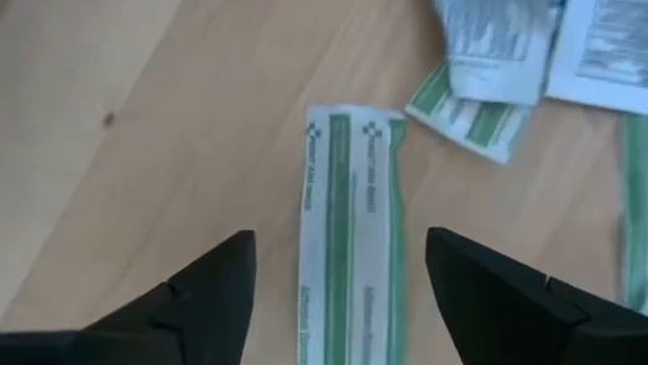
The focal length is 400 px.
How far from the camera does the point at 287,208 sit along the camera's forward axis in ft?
0.415

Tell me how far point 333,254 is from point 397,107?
0.051 m

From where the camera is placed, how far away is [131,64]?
0.121 meters

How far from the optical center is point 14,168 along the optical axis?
0.120 m

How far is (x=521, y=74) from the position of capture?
0.395 ft

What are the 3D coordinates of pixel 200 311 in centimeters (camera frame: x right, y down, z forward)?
(-2.0, 2.1, 6.5)

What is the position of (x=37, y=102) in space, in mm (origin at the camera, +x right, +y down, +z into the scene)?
(-90, -25, 119)

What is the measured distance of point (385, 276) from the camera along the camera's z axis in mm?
129

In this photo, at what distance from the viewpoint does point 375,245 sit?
12.8cm

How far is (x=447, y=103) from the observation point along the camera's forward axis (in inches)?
4.85

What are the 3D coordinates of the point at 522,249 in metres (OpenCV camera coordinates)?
(0.064, 0.021, 0.133)

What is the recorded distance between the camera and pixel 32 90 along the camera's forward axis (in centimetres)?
11.9

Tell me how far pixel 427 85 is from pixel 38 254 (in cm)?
13.3

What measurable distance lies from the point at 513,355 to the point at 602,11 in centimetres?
10.9

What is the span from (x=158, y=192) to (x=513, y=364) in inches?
4.07

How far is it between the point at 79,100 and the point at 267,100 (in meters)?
0.059

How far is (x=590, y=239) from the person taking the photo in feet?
0.440

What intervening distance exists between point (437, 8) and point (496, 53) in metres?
0.022
